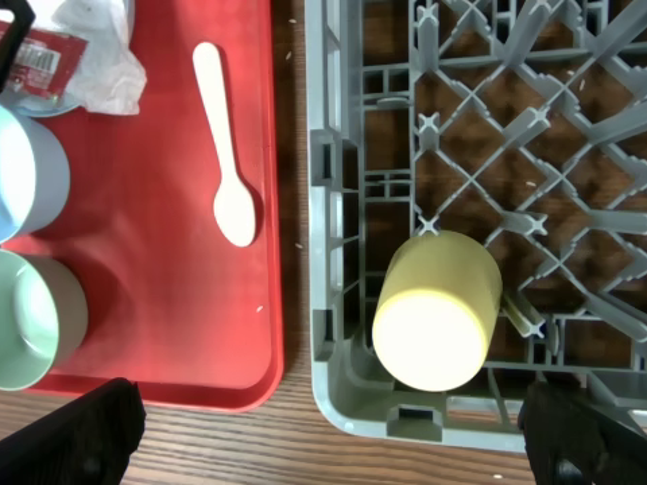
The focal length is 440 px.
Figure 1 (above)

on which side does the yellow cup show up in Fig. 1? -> right
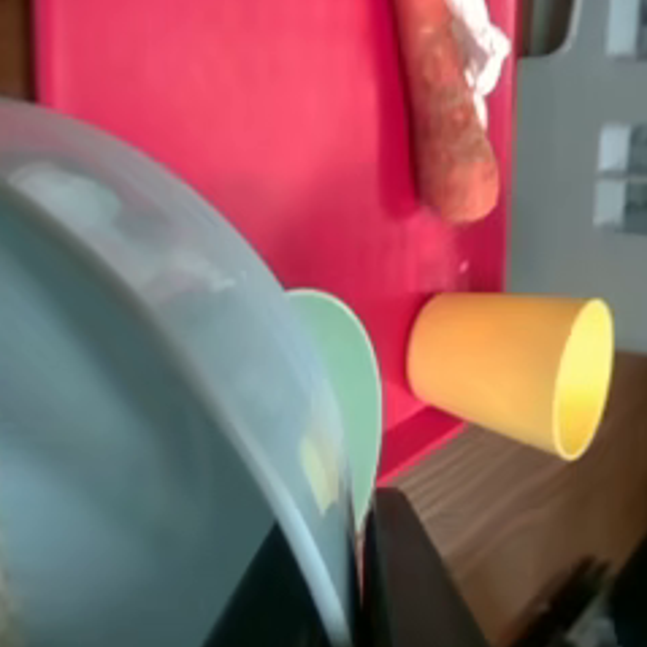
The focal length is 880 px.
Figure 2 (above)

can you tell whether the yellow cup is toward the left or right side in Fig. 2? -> right
